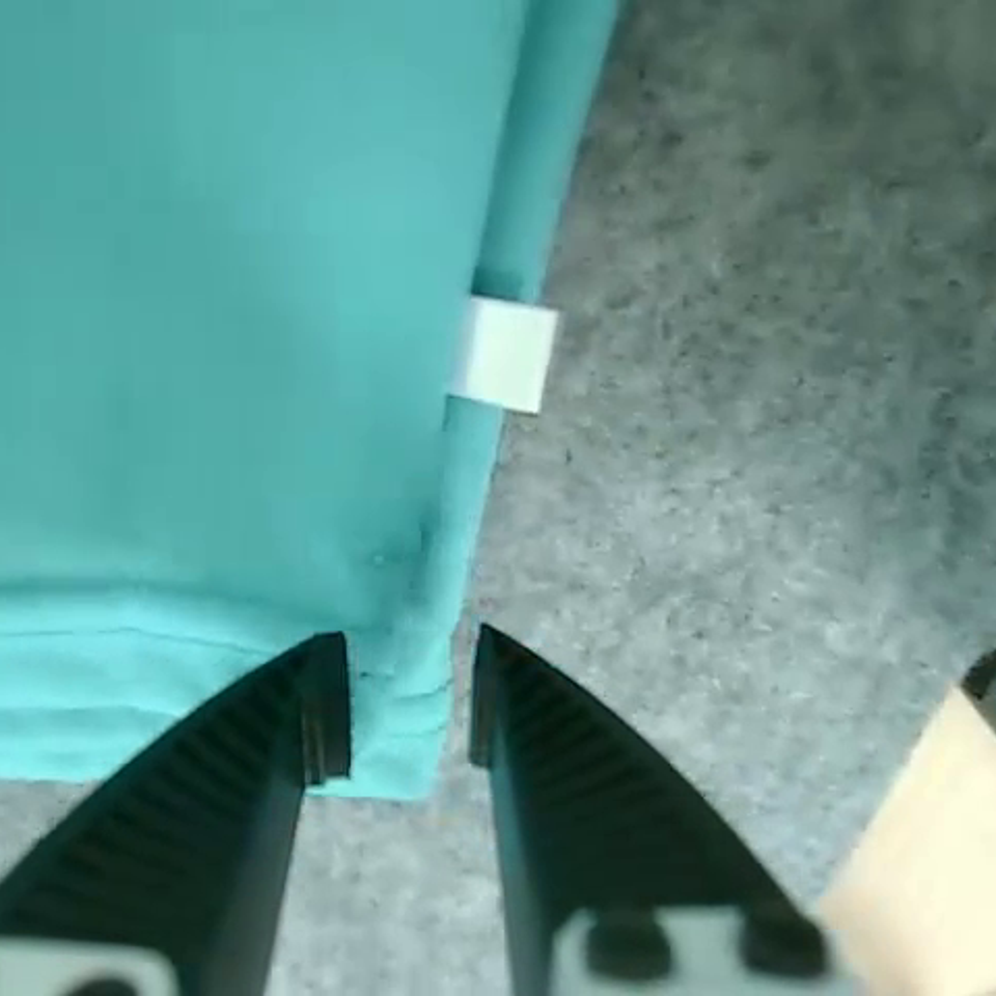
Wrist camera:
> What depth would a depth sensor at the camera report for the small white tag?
12 cm
